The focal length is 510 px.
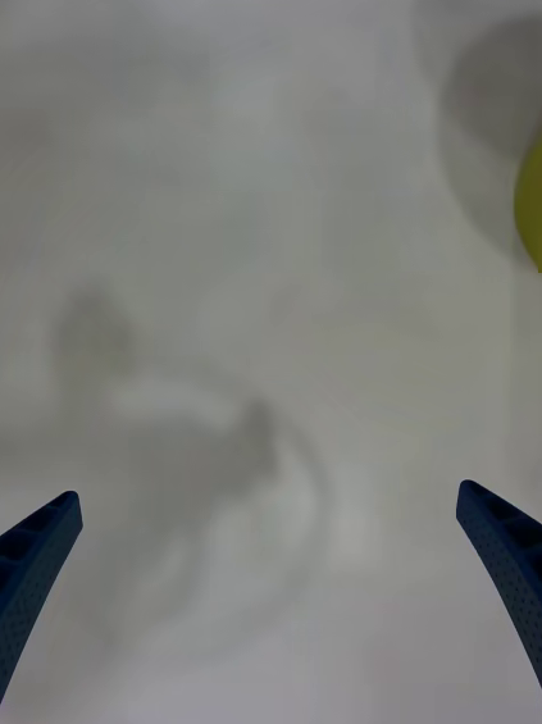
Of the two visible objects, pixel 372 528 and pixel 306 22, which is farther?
pixel 306 22

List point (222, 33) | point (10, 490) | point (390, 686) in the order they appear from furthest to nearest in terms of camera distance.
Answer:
point (222, 33) > point (390, 686) > point (10, 490)

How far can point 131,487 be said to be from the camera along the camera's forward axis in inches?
12.44

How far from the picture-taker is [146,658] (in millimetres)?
304

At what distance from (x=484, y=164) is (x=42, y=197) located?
324mm

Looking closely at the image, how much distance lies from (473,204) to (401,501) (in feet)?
0.743

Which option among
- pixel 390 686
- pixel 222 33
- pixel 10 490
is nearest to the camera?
pixel 10 490

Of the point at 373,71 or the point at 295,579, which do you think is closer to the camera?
the point at 295,579

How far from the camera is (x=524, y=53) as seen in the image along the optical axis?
1.313 ft

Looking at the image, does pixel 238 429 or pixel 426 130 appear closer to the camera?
pixel 238 429

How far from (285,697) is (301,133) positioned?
38.4 centimetres

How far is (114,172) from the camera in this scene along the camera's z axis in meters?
0.343

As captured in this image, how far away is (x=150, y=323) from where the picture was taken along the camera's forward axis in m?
0.333

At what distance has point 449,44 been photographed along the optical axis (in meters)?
0.395

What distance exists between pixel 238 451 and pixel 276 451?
0.025 m

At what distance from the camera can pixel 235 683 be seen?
0.311 meters

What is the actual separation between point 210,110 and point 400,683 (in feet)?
1.360

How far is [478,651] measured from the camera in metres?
0.338

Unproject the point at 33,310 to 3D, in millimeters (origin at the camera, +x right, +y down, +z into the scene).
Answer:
(-153, -33, 323)

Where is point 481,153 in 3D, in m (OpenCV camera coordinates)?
(0.162, -0.161, 0.385)

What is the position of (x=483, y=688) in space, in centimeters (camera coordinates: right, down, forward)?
(14.3, 21.9, 33.6)

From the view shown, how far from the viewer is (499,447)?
1.170 feet

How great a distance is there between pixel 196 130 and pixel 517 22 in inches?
10.99
